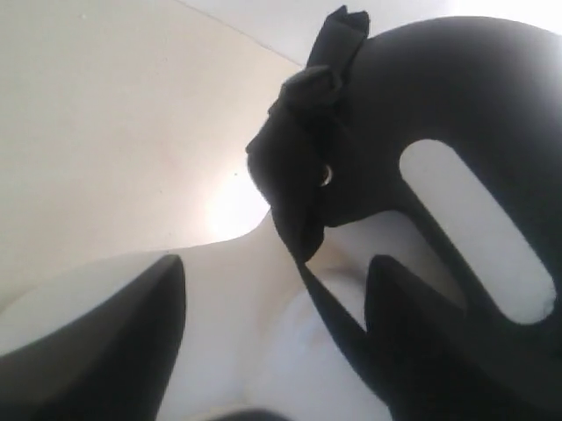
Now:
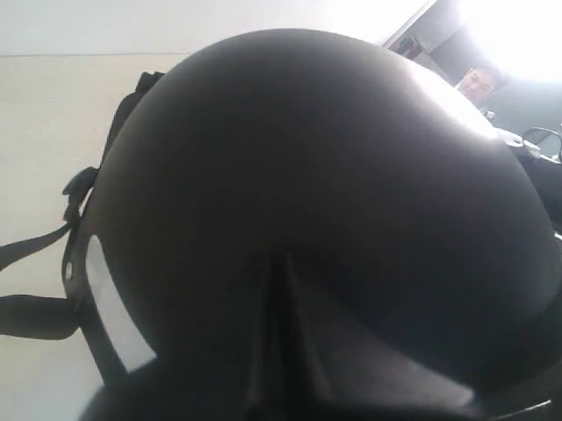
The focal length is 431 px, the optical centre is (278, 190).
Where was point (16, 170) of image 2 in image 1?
[91, 86]
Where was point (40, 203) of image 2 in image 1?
[104, 127]
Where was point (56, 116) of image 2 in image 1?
[138, 51]
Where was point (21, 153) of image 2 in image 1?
[100, 71]
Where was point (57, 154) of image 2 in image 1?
[130, 87]
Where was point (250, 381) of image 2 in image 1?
on the gripper
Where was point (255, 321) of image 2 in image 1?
on the gripper
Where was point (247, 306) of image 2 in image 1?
on the gripper
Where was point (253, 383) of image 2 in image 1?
on the gripper
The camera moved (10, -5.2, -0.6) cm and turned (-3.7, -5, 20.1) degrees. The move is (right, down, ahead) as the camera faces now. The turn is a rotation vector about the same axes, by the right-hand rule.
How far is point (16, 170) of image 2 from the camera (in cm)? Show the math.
In image 1: (91, 86)
Lens distortion: small
With the camera's turn undone = (91, 86) rotated by (3.7, 5, -20.1) degrees = (103, 124)
Shift in x = 103 - 16 = 87 px
Pixels from centre = 103 - 278 = -175 px
Depth = (focal length * move right - pixels from centre * move ahead) / shift = (431 * 10 - (-175) * (-0.6)) / 87 = (4310 - 105) / 87 = 4205 / 87 = 48.3 cm
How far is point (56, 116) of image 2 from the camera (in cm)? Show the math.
In image 1: (138, 51)
Lens distortion: small
With the camera's turn undone = (138, 51) rotated by (3.7, 5, -20.1) degrees = (132, 75)
Shift in x = 132 - 56 = 76 px
Pixels from centre = 132 - 278 = -146 px
Depth = (focal length * move right - pixels from centre * move ahead) / shift = (431 * 10 - (-146) * (-0.6)) / 76 = (4310 - 87.6) / 76 = 4222.4 / 76 = 55.6 cm
